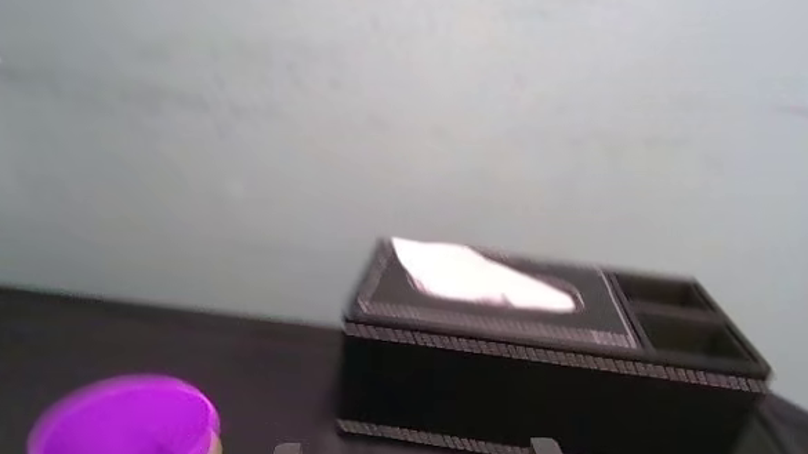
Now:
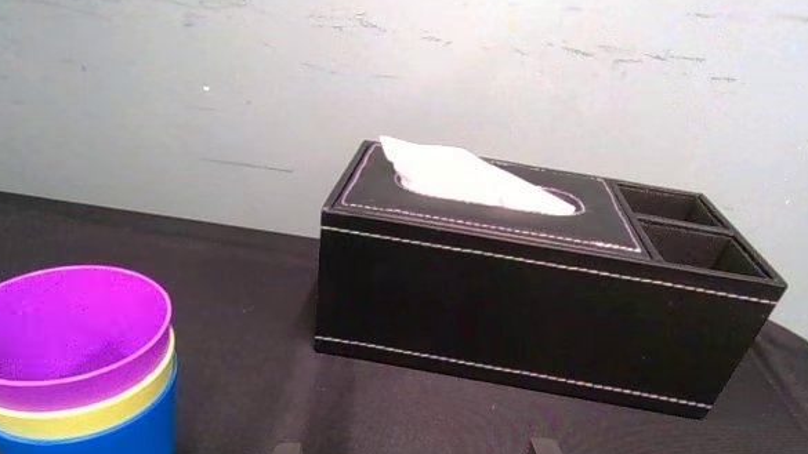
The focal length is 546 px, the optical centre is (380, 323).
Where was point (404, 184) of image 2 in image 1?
[415, 286]
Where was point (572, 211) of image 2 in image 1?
[570, 304]
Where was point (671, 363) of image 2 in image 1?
[672, 444]
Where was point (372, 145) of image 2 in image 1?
[385, 248]
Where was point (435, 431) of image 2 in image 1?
out of view
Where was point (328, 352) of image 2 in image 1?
[351, 439]
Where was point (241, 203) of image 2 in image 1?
[271, 288]
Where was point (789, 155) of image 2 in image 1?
[791, 227]
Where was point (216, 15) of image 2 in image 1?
[248, 126]
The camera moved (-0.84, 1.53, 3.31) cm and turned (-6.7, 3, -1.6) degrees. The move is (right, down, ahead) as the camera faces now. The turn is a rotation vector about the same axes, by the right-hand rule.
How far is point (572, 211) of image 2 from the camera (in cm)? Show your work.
Match in image 1: (570, 304)
Lens distortion: small
Corrected for the turn = (570, 304) rotated by (6.7, -3, 1.6) degrees = (542, 245)
Parallax in y = 245 - 211 = 34 px
Pixels from centre = 245 - 323 = -78 px
Depth = (focal length * move down - pixels from centre * move ahead) / parallax = (546 * 1.53 - (-78) * 3.31) / 34 = (835.38 - (-258.18)) / 34 = 1093.56 / 34 = 32.2 cm
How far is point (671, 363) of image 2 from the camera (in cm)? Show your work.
Match in image 1: (672, 444)
Lens distortion: small
Corrected for the turn = (672, 444) rotated by (6.7, -3, 1.6) degrees = (629, 384)
Parallax in x = 629 - 671 = -42 px
Pixels from centre = 629 - 380 = 249 px
Depth = (focal length * move right - pixels from centre * move ahead) / parallax = (546 * (-0.84) - 249 * 3.31) / (-42) = (-458.64 - 824.19) / (-42) = -1282.83 / (-42) = 30.5 cm
